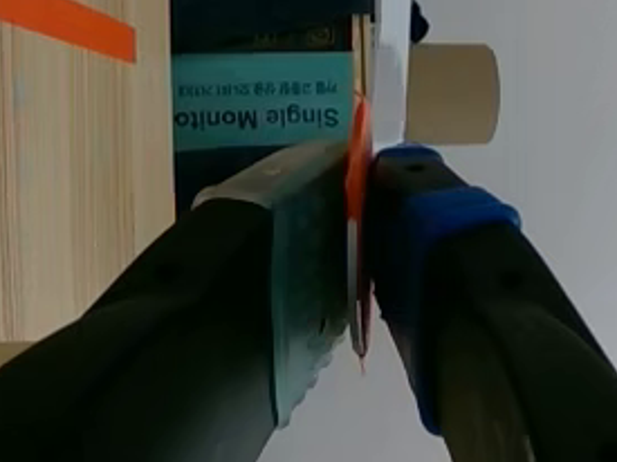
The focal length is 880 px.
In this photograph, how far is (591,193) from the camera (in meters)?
1.312

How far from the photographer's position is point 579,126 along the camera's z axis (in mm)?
1214

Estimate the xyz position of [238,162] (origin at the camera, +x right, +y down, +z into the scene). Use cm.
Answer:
(-4.4, -4.6, 59.2)

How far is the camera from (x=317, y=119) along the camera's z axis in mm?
612

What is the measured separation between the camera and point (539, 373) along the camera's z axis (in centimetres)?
7.3

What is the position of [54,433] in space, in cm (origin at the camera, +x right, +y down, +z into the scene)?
(-1.8, 1.4, 6.8)

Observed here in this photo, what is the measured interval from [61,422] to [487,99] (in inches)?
23.86

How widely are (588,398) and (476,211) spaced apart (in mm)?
33

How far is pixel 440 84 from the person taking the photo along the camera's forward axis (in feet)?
2.102

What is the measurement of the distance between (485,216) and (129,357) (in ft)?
0.138

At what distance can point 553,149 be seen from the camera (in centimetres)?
125.2

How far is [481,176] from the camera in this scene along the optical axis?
51.74 inches

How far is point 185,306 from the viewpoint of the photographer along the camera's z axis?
0.083m

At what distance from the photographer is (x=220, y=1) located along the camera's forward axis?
579 millimetres

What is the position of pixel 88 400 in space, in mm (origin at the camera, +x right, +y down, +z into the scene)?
(-16, 13, 72)
